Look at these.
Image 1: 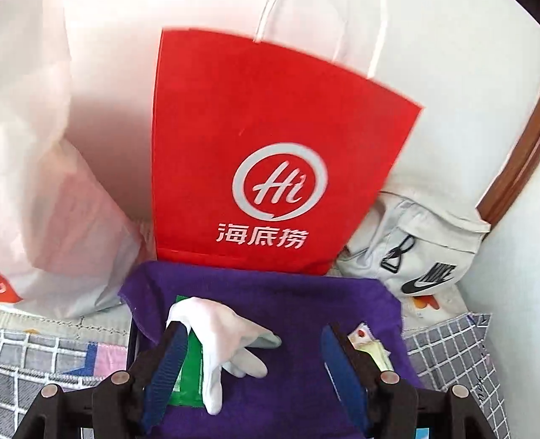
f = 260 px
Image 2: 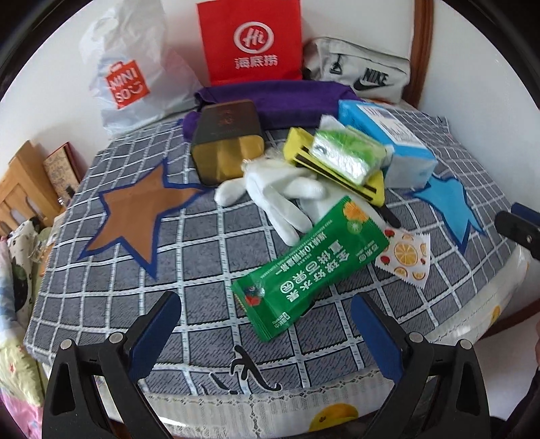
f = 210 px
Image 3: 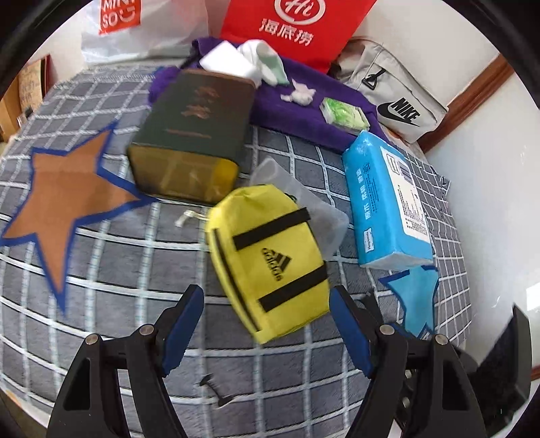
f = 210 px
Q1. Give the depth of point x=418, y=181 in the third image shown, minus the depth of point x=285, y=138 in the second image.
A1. 7.0 centimetres.

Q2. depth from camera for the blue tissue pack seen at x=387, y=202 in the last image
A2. 17.3 centimetres.

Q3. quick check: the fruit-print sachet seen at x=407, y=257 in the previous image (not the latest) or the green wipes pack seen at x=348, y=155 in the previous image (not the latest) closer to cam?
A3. The green wipes pack.

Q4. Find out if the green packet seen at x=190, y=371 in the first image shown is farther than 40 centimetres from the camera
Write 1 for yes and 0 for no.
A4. 0

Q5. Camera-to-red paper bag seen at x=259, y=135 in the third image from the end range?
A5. 19.6 centimetres.

